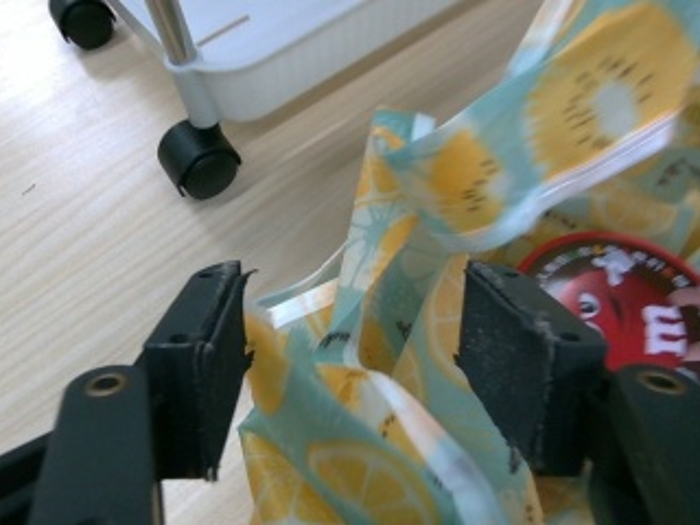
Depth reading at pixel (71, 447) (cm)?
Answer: About 5.3 cm.
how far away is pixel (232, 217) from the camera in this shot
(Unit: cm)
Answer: About 24.8 cm.
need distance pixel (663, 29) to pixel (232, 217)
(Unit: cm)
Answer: About 19.1 cm.
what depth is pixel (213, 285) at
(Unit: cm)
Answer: About 9.0 cm.
